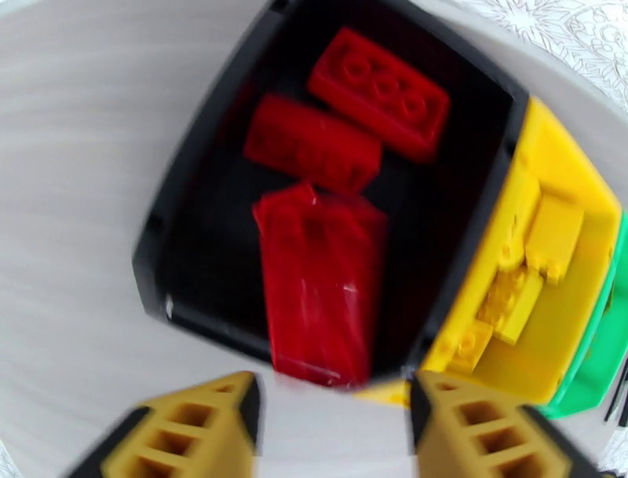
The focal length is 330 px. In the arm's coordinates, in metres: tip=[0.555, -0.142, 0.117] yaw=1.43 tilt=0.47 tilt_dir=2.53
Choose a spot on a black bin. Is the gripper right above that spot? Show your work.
Black bin: at (196, 157)
Spot straight below the gripper: (306, 343)
Gap right in the image ~ -0.039 m
Gap up in the image ~ 0.071 m
Image right, in the arm's axes = (cos(yaw), sin(yaw)) = (cos(1.43), sin(1.43)) = (0.140, 0.990)
Image up, in the arm's axes = (-sin(yaw), cos(yaw)) = (-0.990, 0.140)
Move = gap right * image right + gap up * image up = -0.039 * (0.140, 0.990) + 0.071 * (-0.990, 0.140) = (-0.076, -0.029) m
New position = tip + move = (0.555, -0.142) + (-0.076, -0.029) = (0.479, -0.171) m
Distance to move = sqrt((-0.076)**2 + (-0.029)**2) = 0.081 m
Lined up (within 0.02 m)? 0.081 >= 0.02, so no
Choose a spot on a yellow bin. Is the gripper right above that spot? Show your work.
Yellow bin: at (577, 177)
Spot straight below the gripper: (306, 343)
Gap right in the image ~ 0.151 m
Gap up in the image ~ 0.077 m
Image right, in the arm's axes = (cos(yaw), sin(yaw)) = (cos(1.43), sin(1.43)) = (0.140, 0.990)
Image up, in the arm's axes = (-sin(yaw), cos(yaw)) = (-0.990, 0.140)
Move = gap right * image right + gap up * image up = 0.151 * (0.140, 0.990) + 0.077 * (-0.990, 0.140) = (-0.055, 0.160) m
New position = tip + move = (0.555, -0.142) + (-0.055, 0.160) = (0.500, 0.018) m
Distance to move = sqrt((-0.055)**2 + 0.160**2) = 0.169 m
Lined up (within 0.02 m)? 0.169 >= 0.02, so no
